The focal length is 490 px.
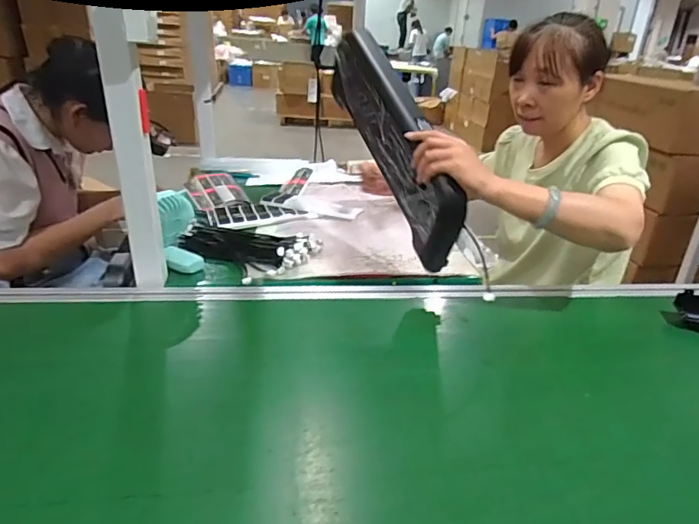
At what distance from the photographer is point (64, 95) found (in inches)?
44.63

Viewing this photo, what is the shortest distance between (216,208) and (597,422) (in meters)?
0.884

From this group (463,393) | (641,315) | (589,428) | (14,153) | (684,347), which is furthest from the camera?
(14,153)

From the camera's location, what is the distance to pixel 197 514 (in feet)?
1.519

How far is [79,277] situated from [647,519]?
4.054ft

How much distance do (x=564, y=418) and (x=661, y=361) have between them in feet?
0.797

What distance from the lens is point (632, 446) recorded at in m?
0.533

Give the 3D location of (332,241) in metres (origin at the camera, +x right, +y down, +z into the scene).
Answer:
(-0.032, -0.041, 0.996)

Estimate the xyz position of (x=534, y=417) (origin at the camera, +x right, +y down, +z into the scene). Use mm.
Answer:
(221, 186, 571)

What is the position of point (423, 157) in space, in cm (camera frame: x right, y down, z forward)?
(11.1, -15.5, 72.6)

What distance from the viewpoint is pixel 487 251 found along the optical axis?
181.3cm

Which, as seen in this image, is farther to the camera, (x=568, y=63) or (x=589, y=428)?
(x=568, y=63)

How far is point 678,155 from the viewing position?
186.5cm

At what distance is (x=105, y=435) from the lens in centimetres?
57.1

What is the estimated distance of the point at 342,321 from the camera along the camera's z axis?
0.790 metres

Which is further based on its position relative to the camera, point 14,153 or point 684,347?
point 14,153

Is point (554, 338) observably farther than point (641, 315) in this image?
No

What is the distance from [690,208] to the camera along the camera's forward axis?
1.842 meters

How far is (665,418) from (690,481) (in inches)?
4.00

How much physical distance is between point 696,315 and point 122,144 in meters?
0.942

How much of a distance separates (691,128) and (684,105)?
9.4 cm

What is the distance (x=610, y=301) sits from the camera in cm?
84.0

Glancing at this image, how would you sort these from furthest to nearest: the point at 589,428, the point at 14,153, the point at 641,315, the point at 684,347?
1. the point at 14,153
2. the point at 641,315
3. the point at 684,347
4. the point at 589,428
